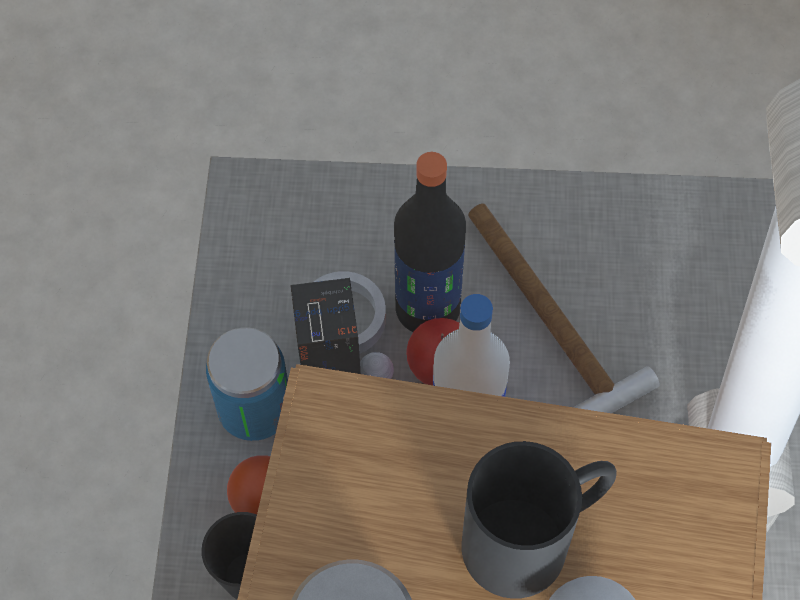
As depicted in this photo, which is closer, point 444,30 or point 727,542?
point 727,542

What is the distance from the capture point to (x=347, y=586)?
3.136ft

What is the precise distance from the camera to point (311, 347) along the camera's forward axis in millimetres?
1464

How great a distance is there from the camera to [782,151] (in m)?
0.999

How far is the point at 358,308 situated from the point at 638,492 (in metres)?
0.711

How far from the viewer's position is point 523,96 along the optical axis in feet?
9.484

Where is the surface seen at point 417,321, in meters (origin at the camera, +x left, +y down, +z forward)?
(-0.020, 0.024, 1.644)

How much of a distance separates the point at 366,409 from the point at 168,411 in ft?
5.166

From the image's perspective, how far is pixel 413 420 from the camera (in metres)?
1.049

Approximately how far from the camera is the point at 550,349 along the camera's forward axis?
1.662m

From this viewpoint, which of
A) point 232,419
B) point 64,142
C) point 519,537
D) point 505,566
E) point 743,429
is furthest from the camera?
point 64,142

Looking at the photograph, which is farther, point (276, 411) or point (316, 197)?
point (316, 197)

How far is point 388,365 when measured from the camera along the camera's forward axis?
1616 mm

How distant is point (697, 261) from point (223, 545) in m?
0.649

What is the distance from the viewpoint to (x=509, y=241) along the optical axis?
5.584 ft

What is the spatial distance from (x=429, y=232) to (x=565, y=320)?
0.810 ft

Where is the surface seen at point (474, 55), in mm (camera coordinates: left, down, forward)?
(-151, -496, 2939)
